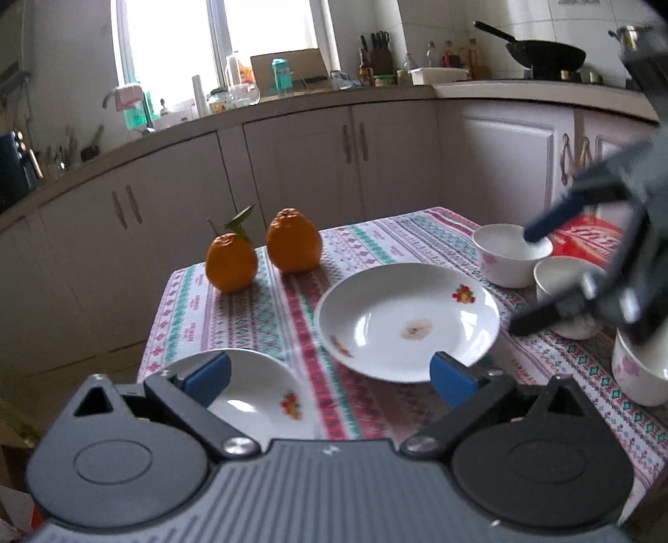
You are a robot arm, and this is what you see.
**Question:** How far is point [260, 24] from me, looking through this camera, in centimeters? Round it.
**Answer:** 115 centimeters

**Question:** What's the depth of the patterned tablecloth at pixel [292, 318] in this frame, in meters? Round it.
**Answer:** 0.36 meters

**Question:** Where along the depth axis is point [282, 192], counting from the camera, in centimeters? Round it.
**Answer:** 104 centimeters

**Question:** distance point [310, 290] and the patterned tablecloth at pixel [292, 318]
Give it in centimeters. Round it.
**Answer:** 6 centimeters

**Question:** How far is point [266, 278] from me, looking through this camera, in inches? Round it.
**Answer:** 18 inches

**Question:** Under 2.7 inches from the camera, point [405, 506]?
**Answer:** yes

